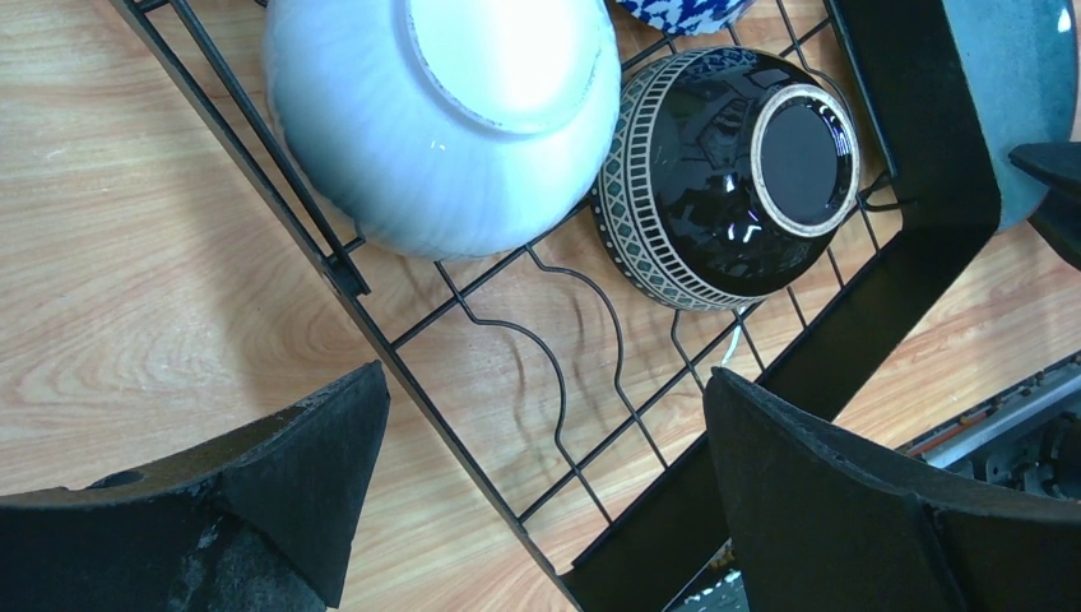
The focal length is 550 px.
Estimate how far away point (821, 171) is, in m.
0.20
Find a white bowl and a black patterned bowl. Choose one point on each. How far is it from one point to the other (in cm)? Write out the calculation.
White bowl: pixel (444, 98), depth ~ 13.6 cm
Black patterned bowl: pixel (729, 172), depth ~ 18.7 cm
Offset across the image ~ 8.7 cm
Depth offset = 18.7 - 13.6 = 5.1 cm
Total distance = sqrt(offset across the image**2 + depth offset**2) = sqrt(8.7**2 + 5.1**2) = 10.1 cm
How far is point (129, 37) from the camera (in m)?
0.18
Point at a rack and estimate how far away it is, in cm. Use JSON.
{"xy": [820, 337], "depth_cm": 27.7}
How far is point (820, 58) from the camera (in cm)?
28.4
